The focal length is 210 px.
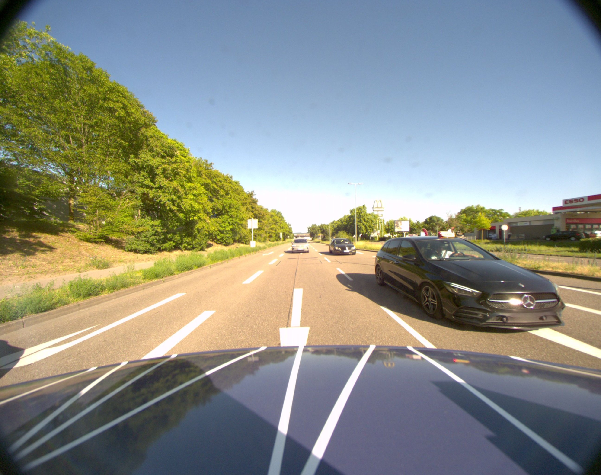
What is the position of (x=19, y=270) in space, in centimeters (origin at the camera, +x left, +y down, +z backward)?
(1072, 118, -801)

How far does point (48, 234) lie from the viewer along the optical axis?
11.5 m

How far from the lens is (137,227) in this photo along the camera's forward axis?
44.4 ft

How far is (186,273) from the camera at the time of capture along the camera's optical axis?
10.0 meters

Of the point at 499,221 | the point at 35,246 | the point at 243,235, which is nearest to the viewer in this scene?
the point at 35,246

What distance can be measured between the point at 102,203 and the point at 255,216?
32.3 m

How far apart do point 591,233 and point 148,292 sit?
192ft

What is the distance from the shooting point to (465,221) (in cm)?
6485

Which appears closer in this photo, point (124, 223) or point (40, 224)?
point (40, 224)

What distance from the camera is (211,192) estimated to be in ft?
97.1

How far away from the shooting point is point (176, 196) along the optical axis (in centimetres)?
1493

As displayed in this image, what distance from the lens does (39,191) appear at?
32.4ft

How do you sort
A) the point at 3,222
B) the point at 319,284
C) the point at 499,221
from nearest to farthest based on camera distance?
1. the point at 319,284
2. the point at 3,222
3. the point at 499,221

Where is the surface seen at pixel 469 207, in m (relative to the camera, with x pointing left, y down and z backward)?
(-50.53, -9.63, -63.49)

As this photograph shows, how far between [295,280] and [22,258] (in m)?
11.5

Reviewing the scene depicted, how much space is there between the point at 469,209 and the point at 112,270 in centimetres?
8205

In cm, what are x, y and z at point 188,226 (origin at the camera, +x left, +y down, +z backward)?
(1027, -117, -1913)

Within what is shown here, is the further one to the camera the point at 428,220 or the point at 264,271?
the point at 428,220

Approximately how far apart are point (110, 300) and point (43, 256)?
24.0 ft

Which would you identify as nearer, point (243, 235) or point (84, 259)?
point (84, 259)

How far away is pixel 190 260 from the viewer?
11192mm

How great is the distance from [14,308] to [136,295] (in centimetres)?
251

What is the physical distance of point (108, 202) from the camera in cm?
1552
